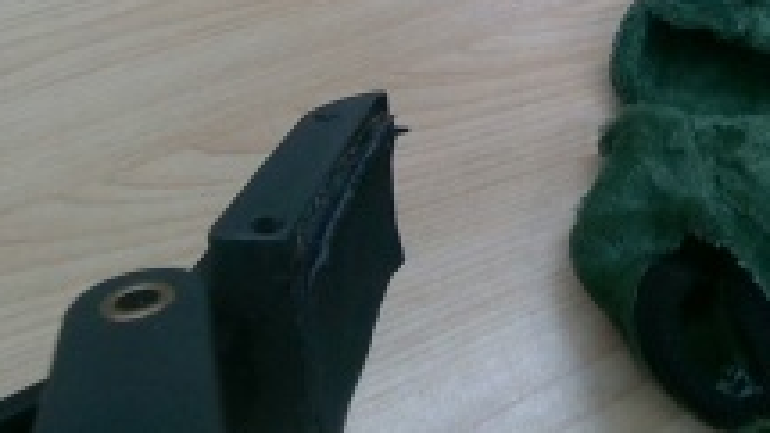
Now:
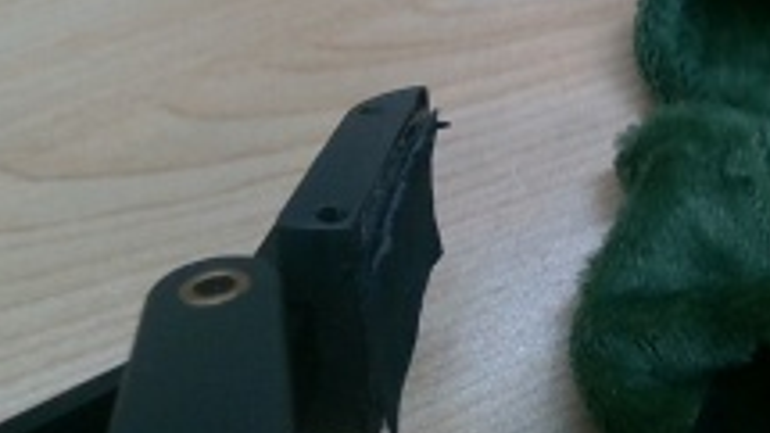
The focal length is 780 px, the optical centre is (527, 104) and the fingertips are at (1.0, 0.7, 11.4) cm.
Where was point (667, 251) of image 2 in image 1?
[630, 191]
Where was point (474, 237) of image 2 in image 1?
[505, 194]
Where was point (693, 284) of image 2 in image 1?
[645, 207]
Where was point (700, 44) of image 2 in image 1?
[655, 72]
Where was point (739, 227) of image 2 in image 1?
[676, 178]
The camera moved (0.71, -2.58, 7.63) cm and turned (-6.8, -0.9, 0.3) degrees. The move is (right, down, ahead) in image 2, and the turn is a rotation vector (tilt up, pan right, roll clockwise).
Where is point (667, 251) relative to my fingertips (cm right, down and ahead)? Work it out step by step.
In image 1: (630, 191)
Lens distortion: small
Corrected for the turn = (630, 191) rotated by (6.8, 0.9, -0.3) degrees = (642, 98)
Parallax in y = 98 - 251 = -153 px
Pixels from centre = 98 - 104 = -6 px
Depth = (focal length · move down - pixels from centre · move ahead) / parallax = (780 · (-2.58) - (-6) · 7.63) / (-153) = (-2012.4 - (-45.78)) / (-153) = -1966.62 / (-153) = 12.9 cm
Right of the camera = (x - centre x) · depth / focal length = (667 - 527) · 12.9 / 780 = 2.3 cm
Down from the camera = (y - centre y) · depth / focal length = (251 - 104) · 12.9 / 780 = 2.4 cm
From the fingertips = (right, down, depth) - fingertips = (2.3, 2.4, 12.9) - (1.0, 0.7, 11.4) = (1.3, 1.7, 1.5) cm
Between the fingers? no
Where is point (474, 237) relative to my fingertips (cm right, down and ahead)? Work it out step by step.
In image 1: (505, 194)
Lens distortion: small
Corrected for the turn = (505, 194) rotated by (6.8, 0.9, -0.3) degrees = (518, 101)
Parallax in y = 101 - 237 = -136 px
Pixels from centre = 101 - 104 = -3 px
Depth = (focal length · move down - pixels from centre · move ahead) / parallax = (780 · (-2.58) - (-3) · 7.63) / (-136) = (-2012.4 - (-22.89)) / (-136) = -1989.51 / (-136) = 14.6 cm
Right of the camera = (x - centre x) · depth / focal length = (474 - 527) · 14.6 / 780 = -1.0 cm
Down from the camera = (y - centre y) · depth / focal length = (237 - 104) · 14.6 / 780 = 2.5 cm
From the fingertips = (right, down, depth) - fingertips = (-1.0, 2.5, 14.6) - (1.0, 0.7, 11.4) = (-2.0, 1.8, 3.2) cm
Between the fingers? no
